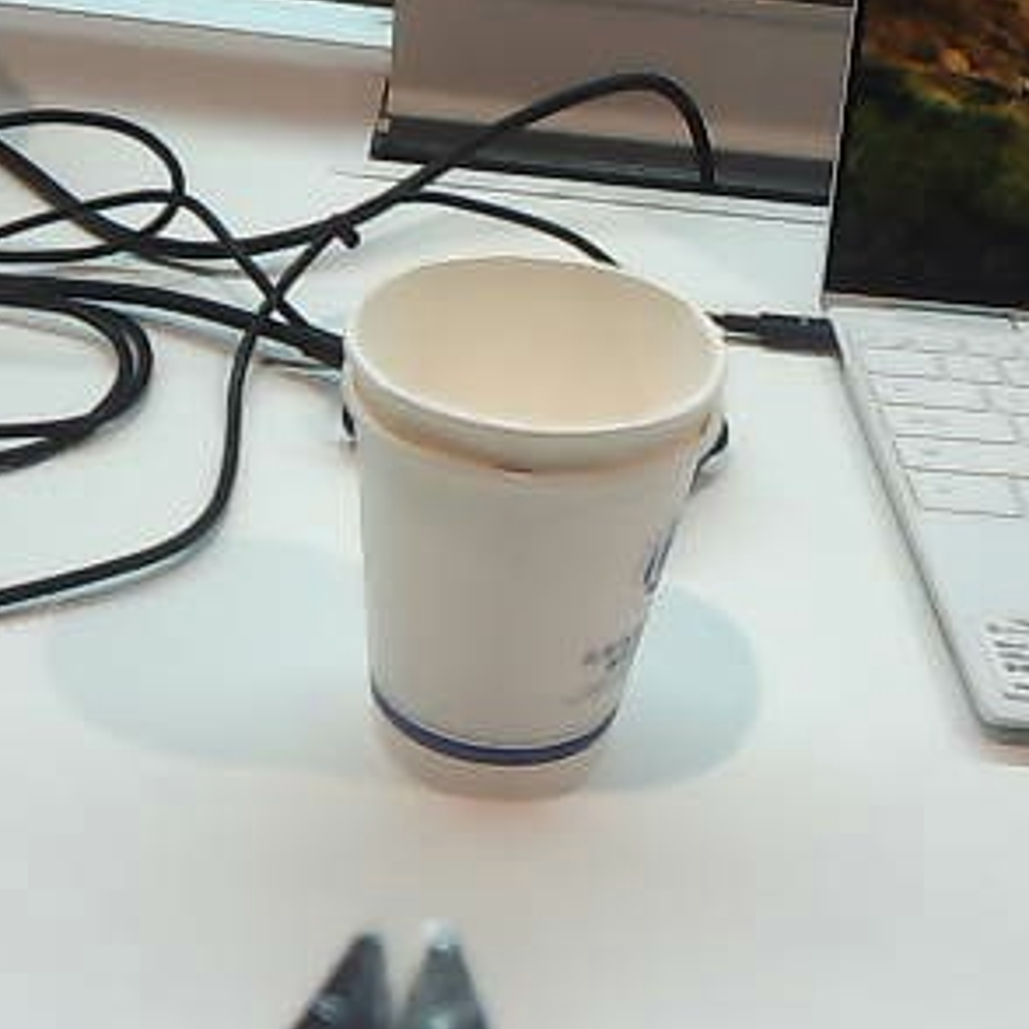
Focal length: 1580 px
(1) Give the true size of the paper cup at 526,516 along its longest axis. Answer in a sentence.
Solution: Taking its longest dimension, the paper cup at 526,516 measures about 11.0 cm.
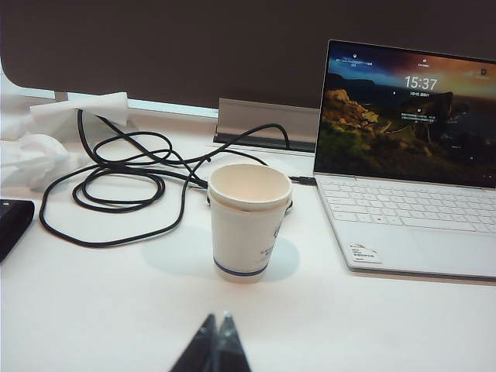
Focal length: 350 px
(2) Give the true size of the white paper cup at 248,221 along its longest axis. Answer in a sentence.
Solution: Taking its longest dimension, the white paper cup at 248,221 measures about 10.9 cm.
